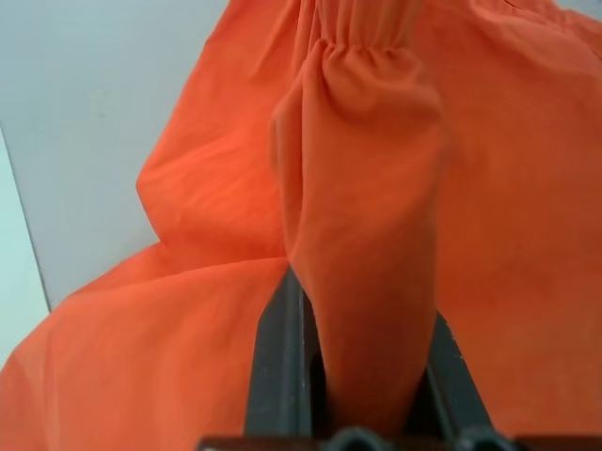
### Depth reading at the spot at pixel (194, 202)? Round it.
11 centimeters

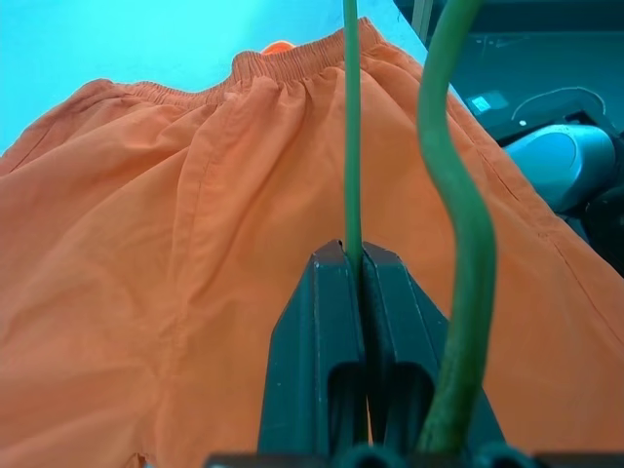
### Depth reading at the spot at pixel (175, 402)? Round it.
17 centimeters

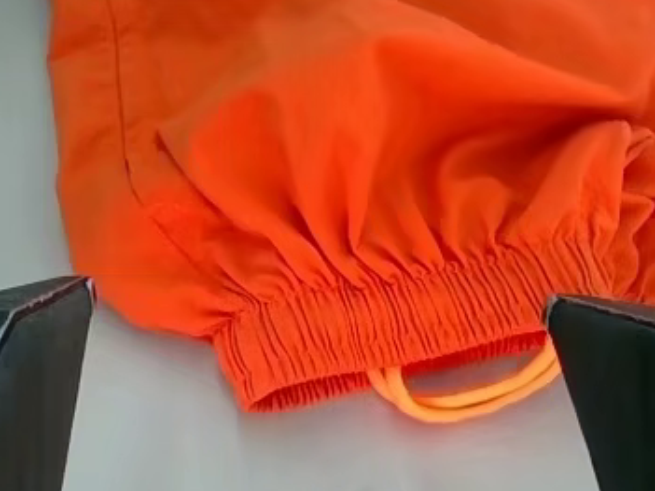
### Depth reading at the spot at pixel (508, 361)? Round it.
23 centimeters

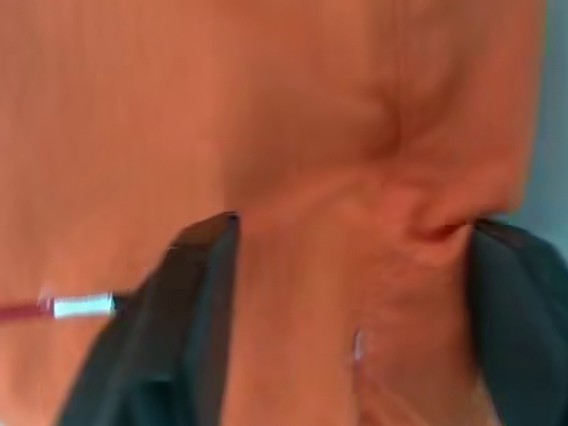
### Depth reading at the spot at pixel (160, 84)? Round it.
11 centimeters

